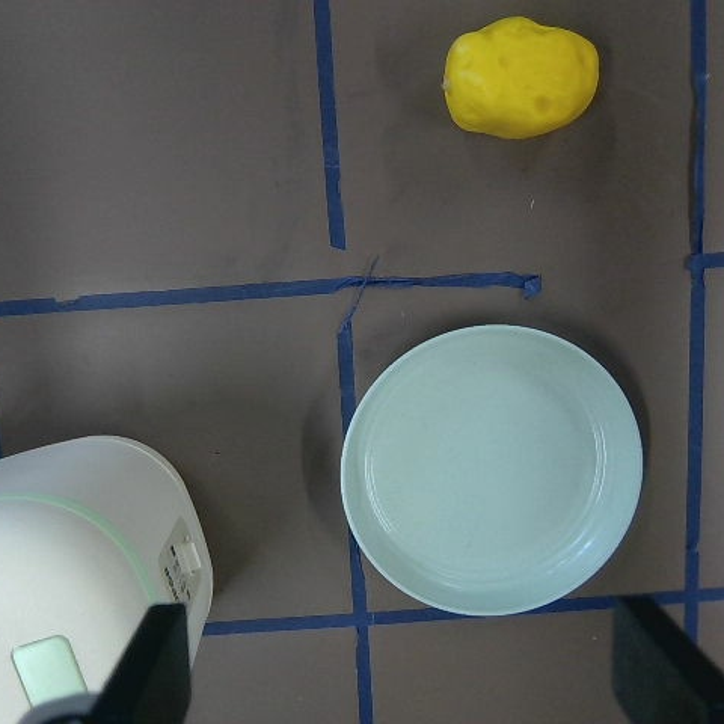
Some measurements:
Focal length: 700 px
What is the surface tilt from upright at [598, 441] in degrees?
73
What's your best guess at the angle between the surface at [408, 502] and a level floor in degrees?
7
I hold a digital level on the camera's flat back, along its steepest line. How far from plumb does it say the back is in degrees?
80
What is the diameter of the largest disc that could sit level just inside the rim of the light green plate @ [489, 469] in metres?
0.19
